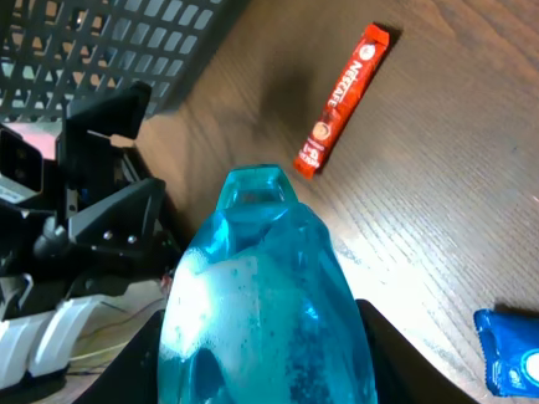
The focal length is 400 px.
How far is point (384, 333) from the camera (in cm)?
8.5
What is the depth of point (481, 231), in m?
0.308
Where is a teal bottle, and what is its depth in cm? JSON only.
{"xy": [265, 356], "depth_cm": 6.7}
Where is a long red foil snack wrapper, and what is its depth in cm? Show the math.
Position in the image: (370, 51)
Edge pixels: (302, 175), (382, 29)
Apparent span = sqrt((382 - 302)**2 + (175 - 29)**2) = 166 px
Physical span ~ 15.5 cm
Depth = focal length * physical span / apparent span = 400 * 15.5 / 166 = 37.3 cm
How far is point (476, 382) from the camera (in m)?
0.310
